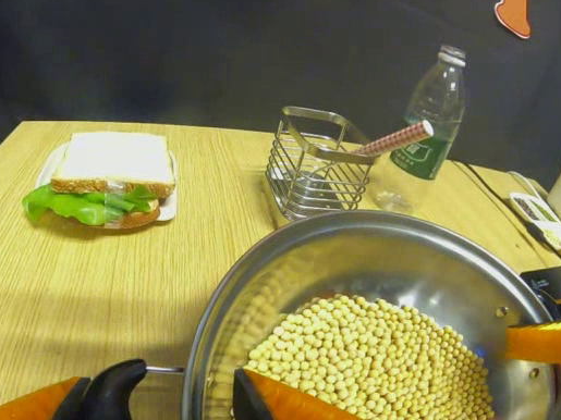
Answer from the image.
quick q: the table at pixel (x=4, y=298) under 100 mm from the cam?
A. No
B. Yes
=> A. No
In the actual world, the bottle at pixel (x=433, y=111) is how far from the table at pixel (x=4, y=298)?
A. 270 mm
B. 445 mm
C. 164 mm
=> B. 445 mm
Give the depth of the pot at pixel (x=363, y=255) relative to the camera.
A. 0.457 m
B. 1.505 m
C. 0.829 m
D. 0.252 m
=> D. 0.252 m
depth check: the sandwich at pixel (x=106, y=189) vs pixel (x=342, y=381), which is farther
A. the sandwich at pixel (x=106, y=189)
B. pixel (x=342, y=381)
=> A. the sandwich at pixel (x=106, y=189)
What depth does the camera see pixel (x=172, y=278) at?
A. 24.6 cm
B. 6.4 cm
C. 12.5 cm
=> A. 24.6 cm
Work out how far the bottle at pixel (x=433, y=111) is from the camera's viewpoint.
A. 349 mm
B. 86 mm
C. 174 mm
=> A. 349 mm
